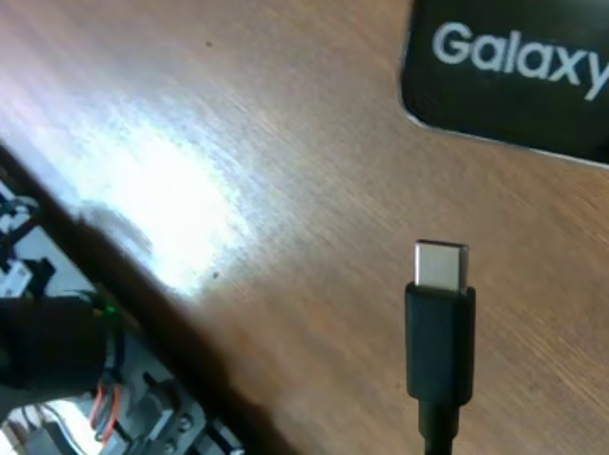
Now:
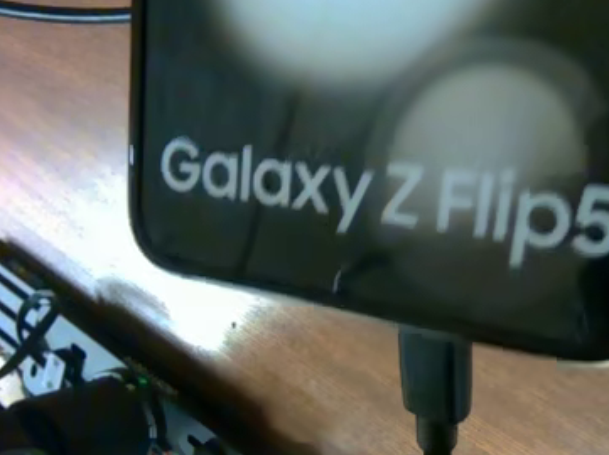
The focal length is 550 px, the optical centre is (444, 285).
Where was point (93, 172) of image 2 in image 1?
[107, 95]
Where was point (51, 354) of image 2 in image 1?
[18, 263]
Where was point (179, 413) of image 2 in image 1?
[140, 349]
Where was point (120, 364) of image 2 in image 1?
[90, 288]
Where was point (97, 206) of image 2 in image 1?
[102, 128]
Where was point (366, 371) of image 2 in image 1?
[338, 347]
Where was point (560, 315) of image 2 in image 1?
moved
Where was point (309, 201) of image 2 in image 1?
moved
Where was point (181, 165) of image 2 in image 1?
moved
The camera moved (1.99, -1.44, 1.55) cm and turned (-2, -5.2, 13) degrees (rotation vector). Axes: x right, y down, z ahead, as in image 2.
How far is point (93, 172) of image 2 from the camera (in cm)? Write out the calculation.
Match in image 1: (107, 95)
Lens distortion: small
Corrected for the turn = (107, 95) rotated by (2, 5.2, -13) degrees = (135, 156)
Parallax in x = 135 - 93 = 42 px
Pixels from centre = 135 - 444 = -309 px
Depth = (focal length × move right - pixels from centre × move ahead) / parallax = (550 × 1.99 - (-309) × 1.55) / 42 = (1094.5 - (-478.95)) / 42 = 1573.45 / 42 = 37.5 cm
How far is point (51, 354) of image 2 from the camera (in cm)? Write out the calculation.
Match in image 1: (18, 263)
Lens distortion: small
Corrected for the turn = (18, 263) rotated by (2, 5.2, -13) degrees = (96, 331)
Parallax in x = 96 - 51 = 45 px
Pixels from centre = 96 - 444 = -348 px
Depth = (focal length × move right - pixels from centre × move ahead) / parallax = (550 × 1.99 - (-348) × 1.55) / 45 = (1094.5 - (-539.4)) / 45 = 1633.9 / 45 = 36.3 cm
